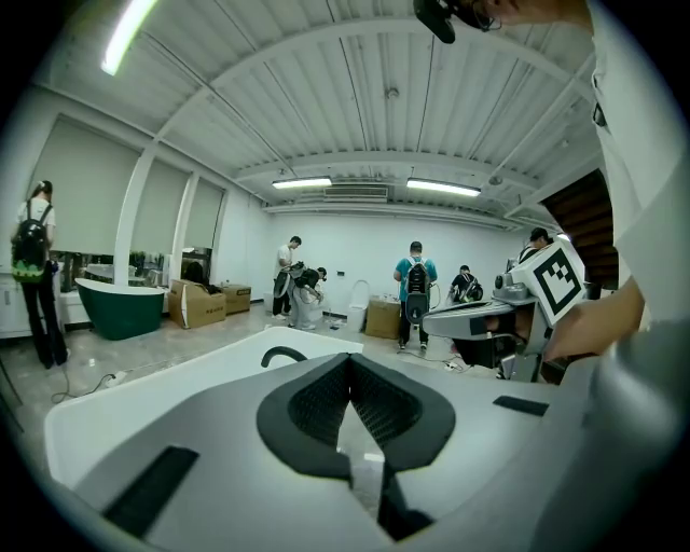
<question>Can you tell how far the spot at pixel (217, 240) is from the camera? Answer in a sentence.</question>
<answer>I'd estimate 2.72 meters.</answer>
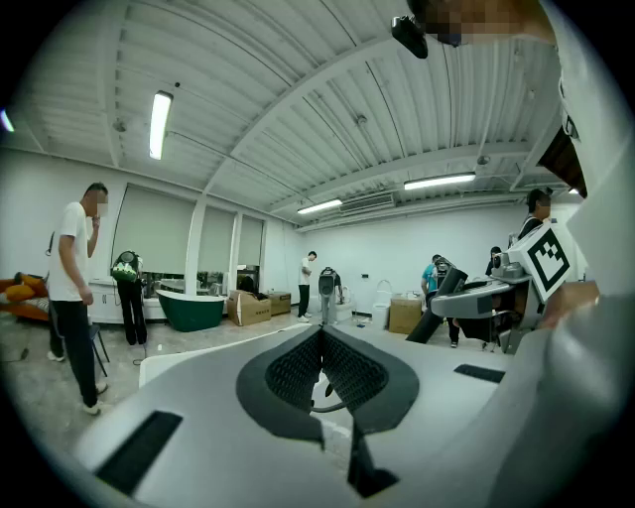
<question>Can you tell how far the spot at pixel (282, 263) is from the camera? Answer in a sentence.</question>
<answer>I'd estimate 4.27 meters.</answer>
